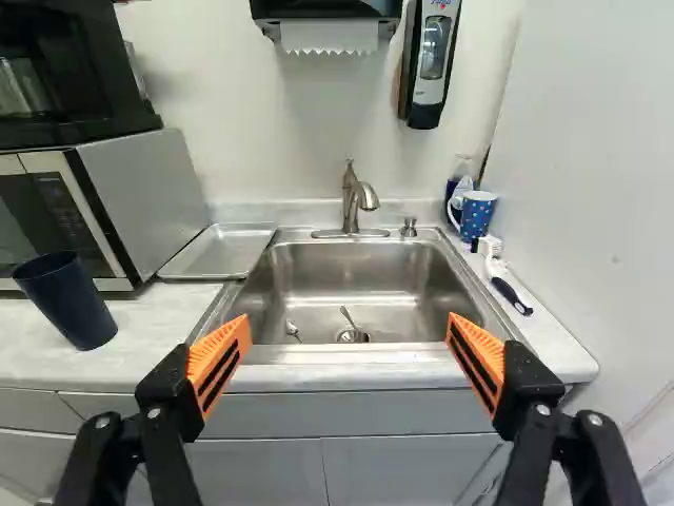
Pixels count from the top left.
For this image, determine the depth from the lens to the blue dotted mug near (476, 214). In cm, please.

66.4 cm

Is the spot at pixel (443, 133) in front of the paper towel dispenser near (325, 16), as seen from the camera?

No

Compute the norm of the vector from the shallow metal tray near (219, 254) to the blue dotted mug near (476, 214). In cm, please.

69.8 cm

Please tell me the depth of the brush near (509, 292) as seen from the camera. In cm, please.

50.7 cm

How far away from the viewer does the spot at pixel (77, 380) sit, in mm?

384 mm

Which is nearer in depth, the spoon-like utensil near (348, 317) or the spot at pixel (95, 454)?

The spot at pixel (95, 454)

